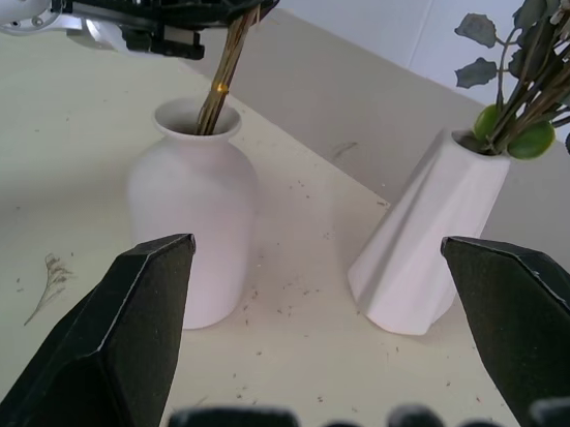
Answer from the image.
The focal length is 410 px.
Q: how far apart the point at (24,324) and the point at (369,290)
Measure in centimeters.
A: 23 cm.
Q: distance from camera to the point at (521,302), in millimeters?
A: 74 mm.
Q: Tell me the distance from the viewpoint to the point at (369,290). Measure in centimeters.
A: 29 cm.
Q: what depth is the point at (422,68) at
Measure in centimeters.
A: 74 cm.
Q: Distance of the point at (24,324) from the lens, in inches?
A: 10 in.
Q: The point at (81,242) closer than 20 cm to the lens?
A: No.
